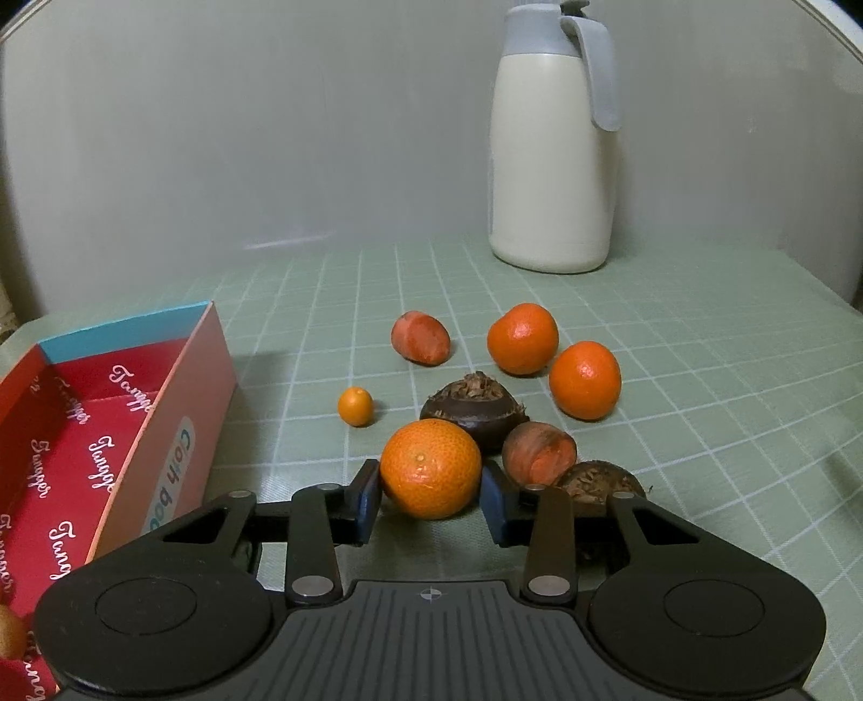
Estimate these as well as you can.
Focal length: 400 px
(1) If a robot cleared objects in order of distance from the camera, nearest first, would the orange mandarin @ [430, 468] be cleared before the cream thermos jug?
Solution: Yes
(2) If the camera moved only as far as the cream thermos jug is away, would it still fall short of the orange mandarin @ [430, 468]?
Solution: No
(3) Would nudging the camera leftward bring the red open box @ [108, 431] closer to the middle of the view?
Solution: Yes
